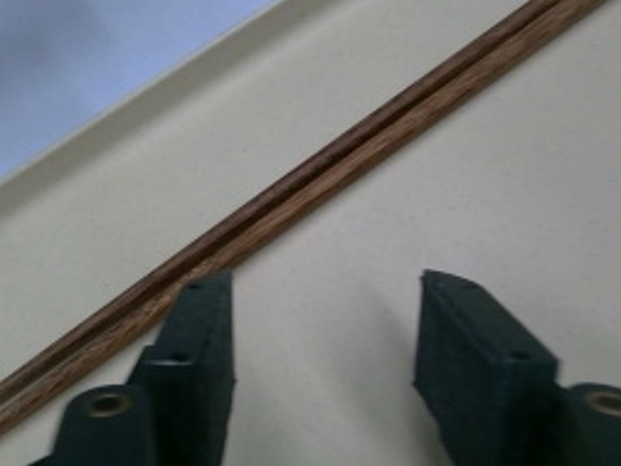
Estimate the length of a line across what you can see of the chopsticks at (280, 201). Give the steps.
Real size ≈ 1.3 cm
Opposite edges: (269, 185), (295, 221)
Size in the image = √((295 − 269)² + (221 − 185)²) = 44 px
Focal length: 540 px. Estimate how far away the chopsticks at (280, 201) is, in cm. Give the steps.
Depth = focal length × real size / size in the image = 540 × 1.3 / 44 = 16.0 cm
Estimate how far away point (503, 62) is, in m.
0.15
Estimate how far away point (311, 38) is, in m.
0.18
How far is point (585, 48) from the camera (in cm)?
15.4
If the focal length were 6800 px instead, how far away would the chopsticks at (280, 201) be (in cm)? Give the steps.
Depth = focal length × real size / size in the image = 6800 × 1.3 / 44 = 200.9 cm
